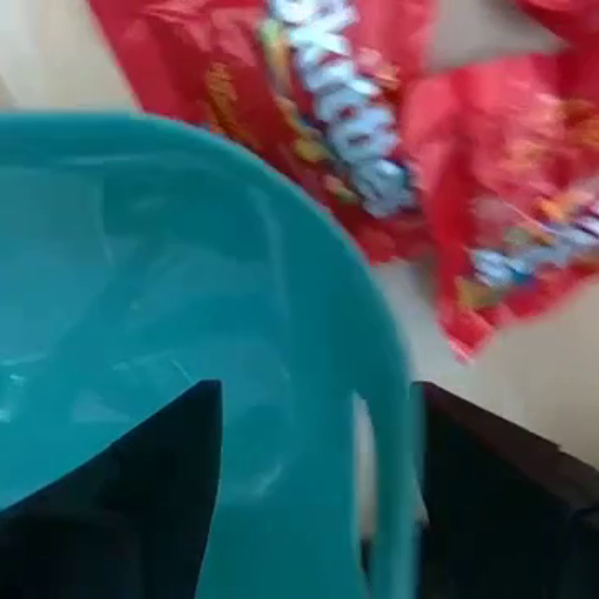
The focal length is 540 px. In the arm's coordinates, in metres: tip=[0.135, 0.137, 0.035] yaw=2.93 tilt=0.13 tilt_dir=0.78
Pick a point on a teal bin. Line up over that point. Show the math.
Teal bin: at (9, 268)
Spot straight below the gripper: (312, 308)
Gap right in the image ≈ -0.084 m
Gap up in the image ≈ 0.009 m
Image right, in the arm's axes = (cos(yaw), sin(yaw)) = (cos(2.93), sin(2.93)) = (-0.978, 0.210)
Image up, in the arm's axes = (-sin(yaw), cos(yaw)) = (-0.210, -0.978)
Move = gap right × image right + gap up × image up = -0.084 × (-0.978, 0.210) + 0.009 × (-0.210, -0.978) = (0.080, -0.026) m
Goal = tip + move = (0.135, 0.137) + (0.080, -0.026) = (0.215, 0.111) m
Length of the move = √(0.080² + (-0.026)²) = 0.084 m
Already lined up (within 0.02 m)? 0.084 ≥ 0.02, so no
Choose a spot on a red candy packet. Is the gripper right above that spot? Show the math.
Red candy packet: at (593, 182)
Spot straight below the gripper: (312, 308)
Gap right in the image ≈ 0.061 m
Gap up in the image ≈ 0.037 m
Image right, in the arm's axes = (cos(yaw), sin(yaw)) = (cos(2.93), sin(2.93)) = (-0.978, 0.210)
Image up, in the arm's axes = (-sin(yaw), cos(yaw)) = (-0.210, -0.978)
Move = gap right × image right + gap up × image up = 0.061 × (-0.978, 0.210) + 0.037 × (-0.210, -0.978) = (-0.067, -0.023) m
Goal = tip + move = (0.135, 0.137) + (-0.067, -0.023) = (0.068, 0.114) m
Length of the move = √((-0.067)² + (-0.023)²) = 0.071 m
Lined up (within 0.02 m)? 0.071 ≥ 0.02, so no
